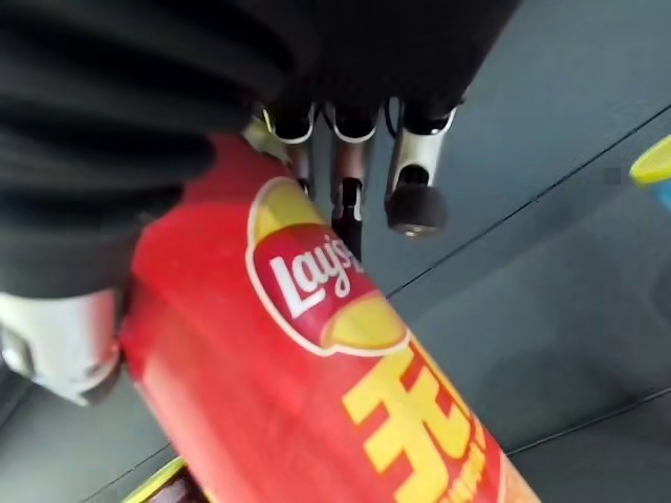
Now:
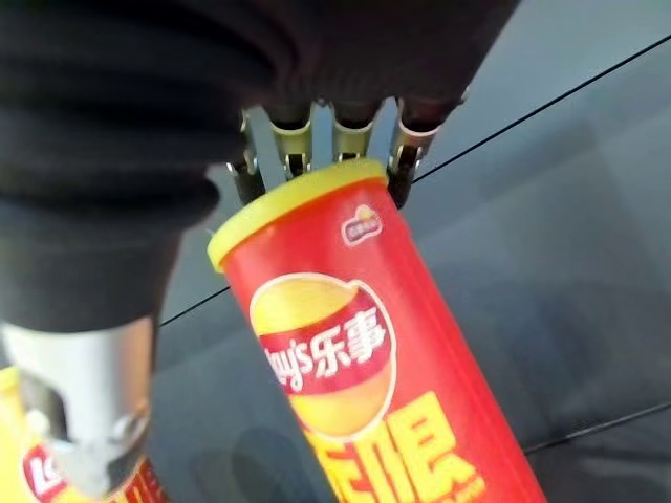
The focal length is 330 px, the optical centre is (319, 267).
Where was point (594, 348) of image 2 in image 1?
[607, 362]
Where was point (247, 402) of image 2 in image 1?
hidden
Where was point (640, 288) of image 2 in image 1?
[634, 317]
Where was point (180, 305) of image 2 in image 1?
hidden
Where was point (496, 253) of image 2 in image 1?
[521, 299]
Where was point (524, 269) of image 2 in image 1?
[544, 309]
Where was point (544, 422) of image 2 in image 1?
[578, 418]
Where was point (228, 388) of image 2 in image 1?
hidden
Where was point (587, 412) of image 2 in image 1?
[609, 408]
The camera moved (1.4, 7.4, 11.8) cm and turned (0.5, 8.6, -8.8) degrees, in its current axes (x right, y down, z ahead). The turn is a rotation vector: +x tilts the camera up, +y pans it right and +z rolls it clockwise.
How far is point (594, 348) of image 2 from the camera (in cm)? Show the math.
Same point in image 1: (607, 362)
Lens distortion: small
With the camera's turn undone = (607, 362) rotated by (-0.5, -8.6, 8.8) degrees = (515, 390)
Disparity in x = 515 - 594 = -79 px
Pixels from centre = 515 - 319 = 196 px
Depth = (focal length * move right - pixels from centre * move ahead) / disparity = (330 * 1.4 - 196 * 11.8) / (-79) = (462 - 2312.8) / (-79) = -1850.8 / (-79) = 23.4 cm
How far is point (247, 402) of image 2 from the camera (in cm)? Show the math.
Same point in image 1: hidden, so can't triangulate
Estimated depth ~ 32.0 cm
